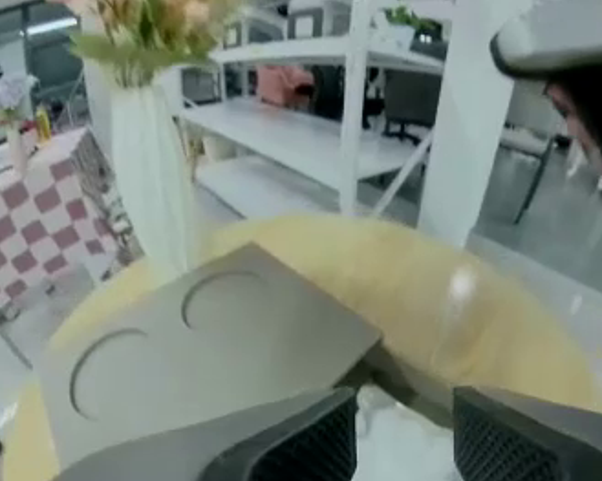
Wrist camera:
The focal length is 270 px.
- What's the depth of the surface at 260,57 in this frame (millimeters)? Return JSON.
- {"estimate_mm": 1068}
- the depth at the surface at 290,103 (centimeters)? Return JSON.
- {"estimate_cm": 329.8}
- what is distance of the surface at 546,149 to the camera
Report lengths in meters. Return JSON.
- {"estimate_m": 1.028}
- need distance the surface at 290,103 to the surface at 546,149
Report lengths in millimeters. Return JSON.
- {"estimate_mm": 2914}
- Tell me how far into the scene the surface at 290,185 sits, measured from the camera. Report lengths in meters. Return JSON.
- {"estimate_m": 2.022}
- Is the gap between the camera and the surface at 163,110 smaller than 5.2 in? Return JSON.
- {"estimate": false}
